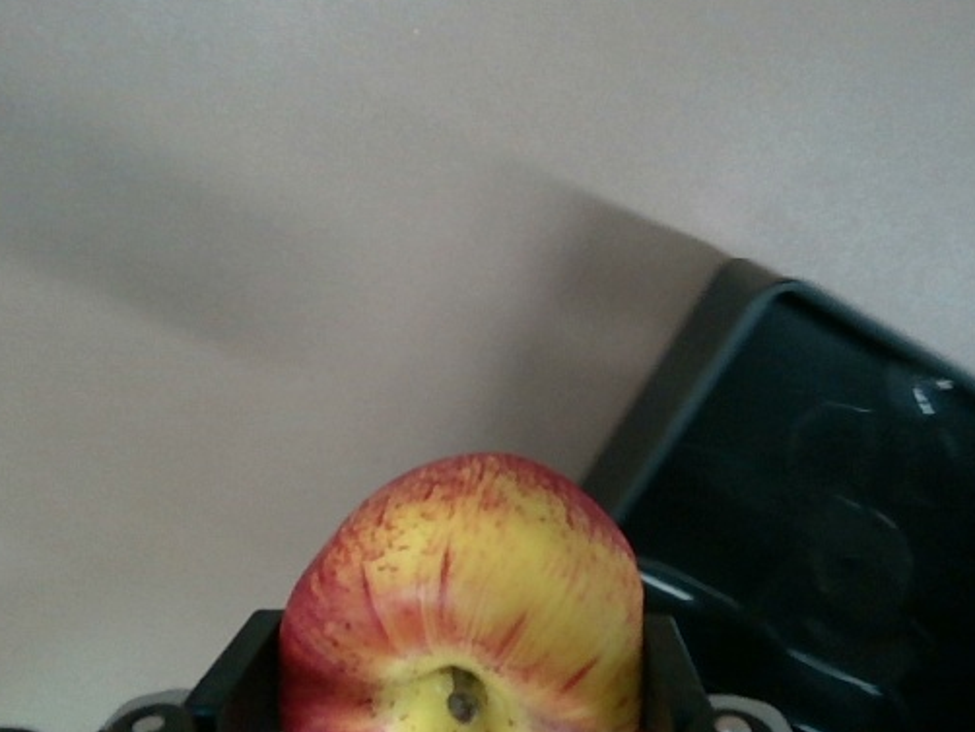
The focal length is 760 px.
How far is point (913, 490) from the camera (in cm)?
41.4
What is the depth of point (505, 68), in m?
0.354
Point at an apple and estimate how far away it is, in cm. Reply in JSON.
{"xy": [461, 628], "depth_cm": 12.4}
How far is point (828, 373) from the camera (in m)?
0.393
